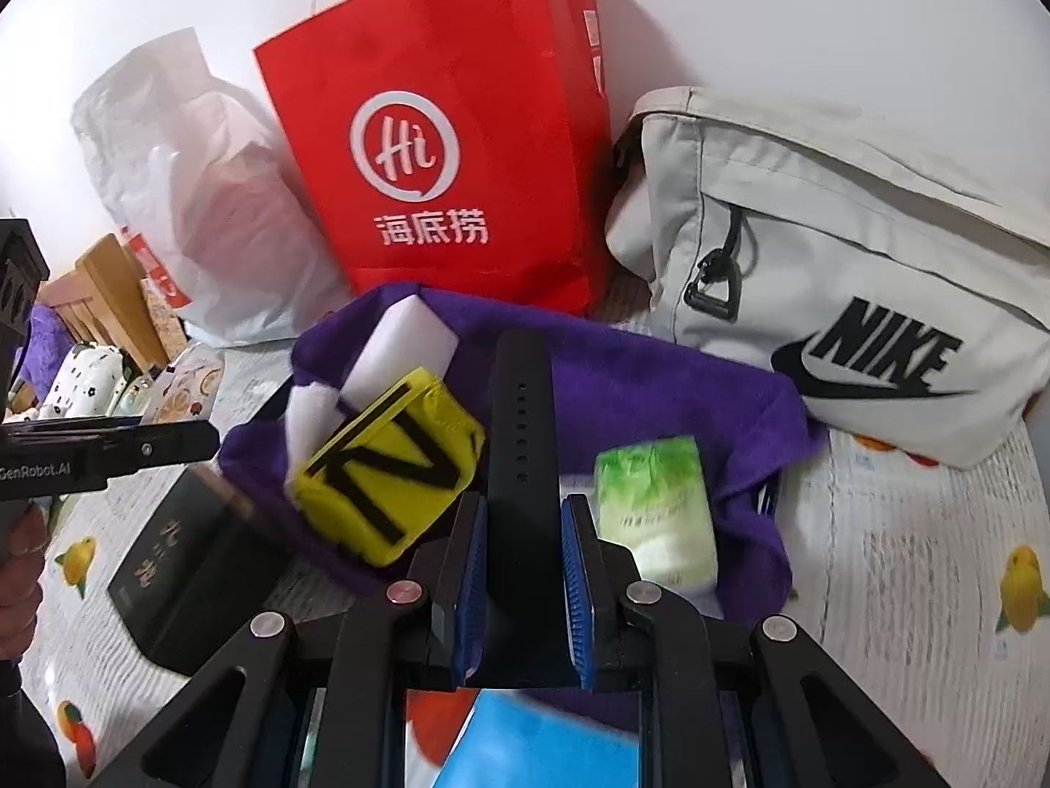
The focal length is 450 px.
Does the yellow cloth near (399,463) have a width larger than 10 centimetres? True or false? False
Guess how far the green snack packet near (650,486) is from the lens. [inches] About 8.2 inches
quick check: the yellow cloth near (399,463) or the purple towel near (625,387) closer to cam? The yellow cloth
